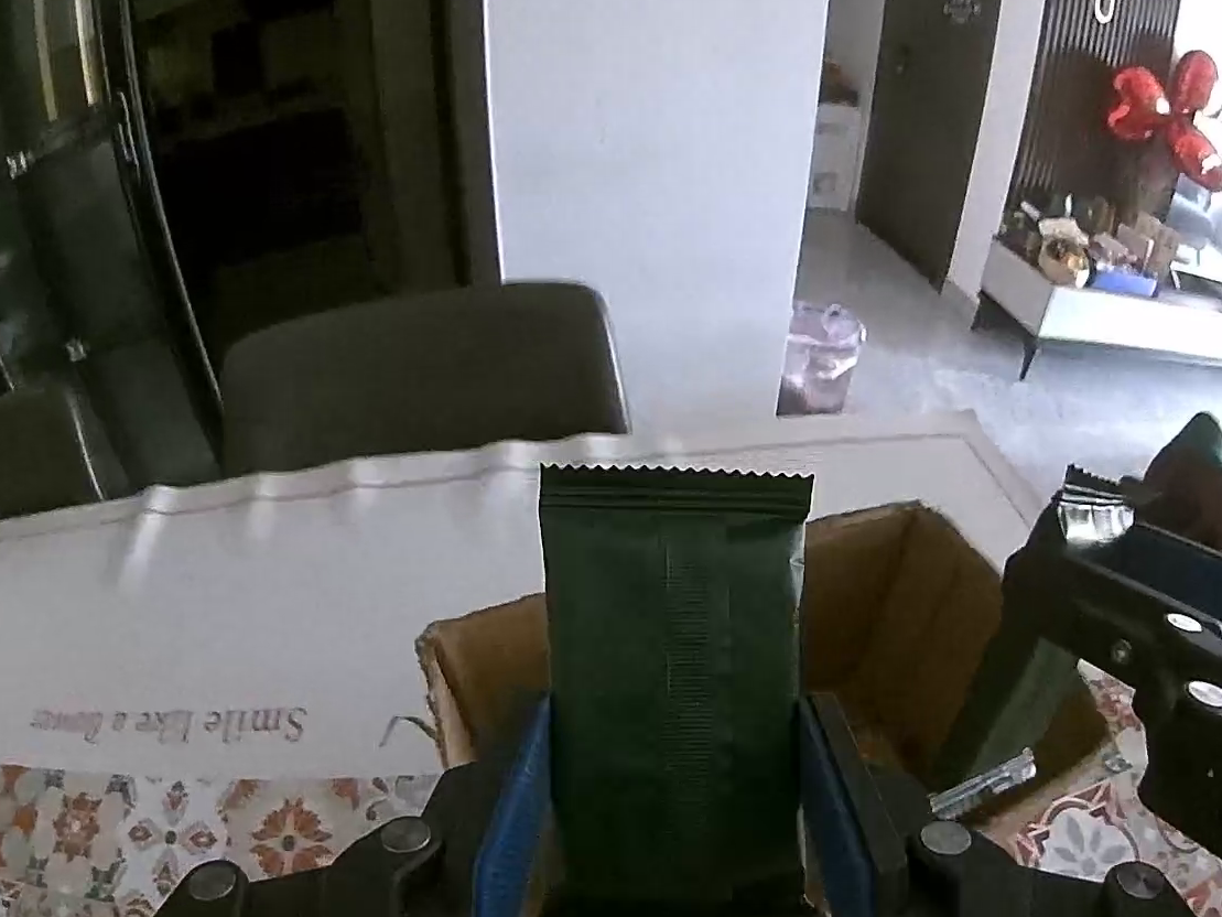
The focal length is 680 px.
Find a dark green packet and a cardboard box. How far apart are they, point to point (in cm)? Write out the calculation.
Dark green packet: pixel (672, 572), depth ≈ 11.4 cm
Cardboard box: pixel (899, 623), depth ≈ 34.9 cm
Offset in the image plane ≈ 12.8 cm
Depth offset = 34.9 - 11.4 = 23.5 cm
Distance = √(offset in the image plane² + depth offset²) = √(12.8² + 23.5²) = 26.8 cm
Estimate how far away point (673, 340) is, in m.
1.380
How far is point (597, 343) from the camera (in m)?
0.571
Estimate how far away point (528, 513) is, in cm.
50.8
